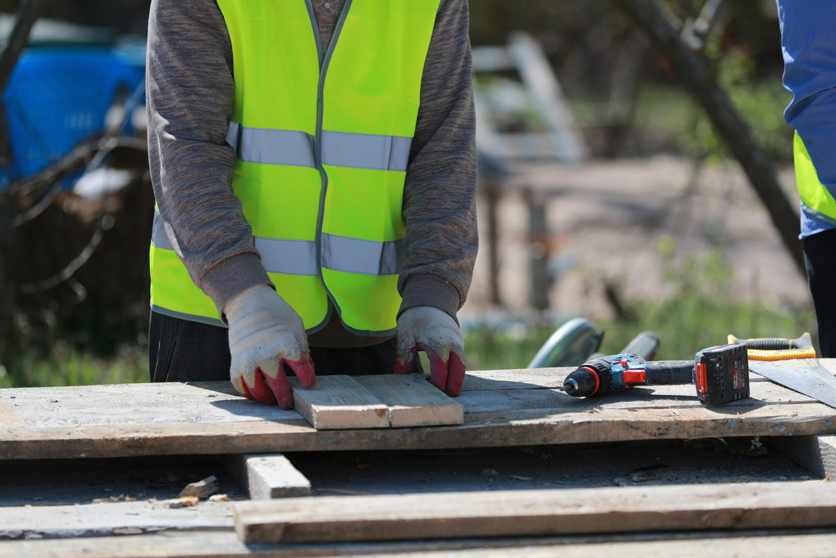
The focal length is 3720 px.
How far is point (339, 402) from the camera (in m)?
4.61
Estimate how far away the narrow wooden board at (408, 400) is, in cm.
462.7
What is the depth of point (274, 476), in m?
4.52
